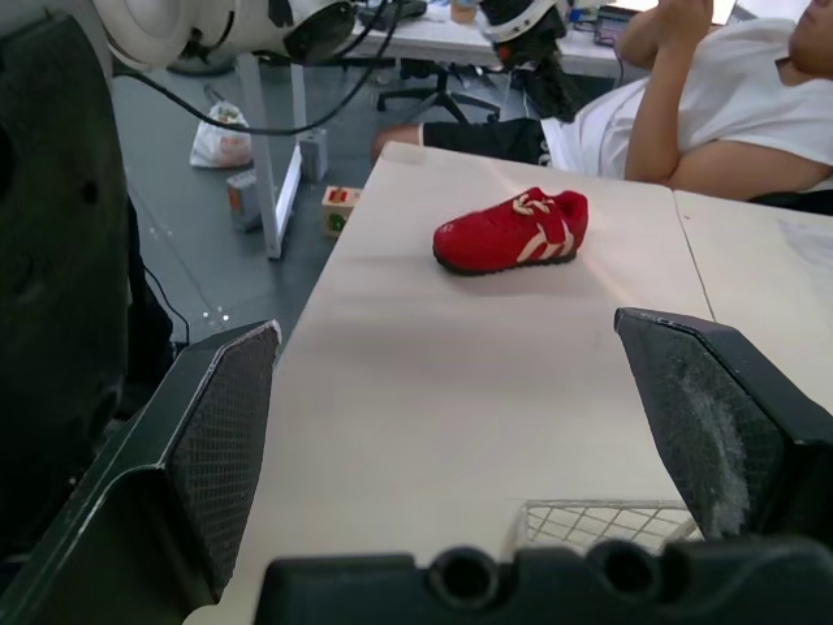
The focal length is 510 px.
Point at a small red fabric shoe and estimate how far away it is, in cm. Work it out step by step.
Position in the image: (536, 228)
Endpoints: (433, 242), (587, 220)
Size in the image = sqrt((587 - 433)^2 + (242 - 220)^2) = 156 px
True size: about 15.2 cm
Depth = focal length * true size / size in the image = 510 * 15.2 / 156 = 49.7 cm
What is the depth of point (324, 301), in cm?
45.3
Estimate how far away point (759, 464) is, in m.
0.063
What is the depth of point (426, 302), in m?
0.461
